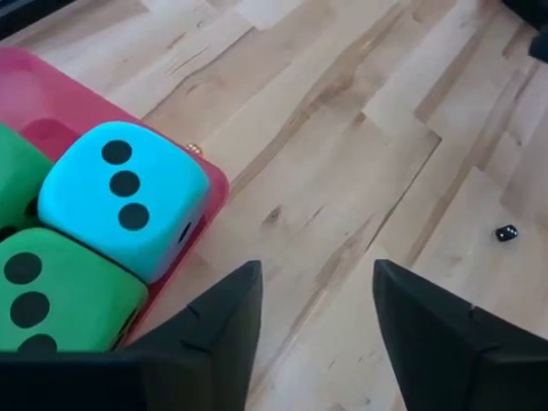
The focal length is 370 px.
1. Calculate the distance from point (195, 154) to point (38, 249). In cm, please.
15 cm
2. So how far is point (69, 186) from point (472, 156)? In cm, please.
38 cm
3. distance from camera to point (58, 254)? In cm, please.
20 cm
4. Can you tell how far point (344, 379) is from the camera? In cm, please.
29 cm
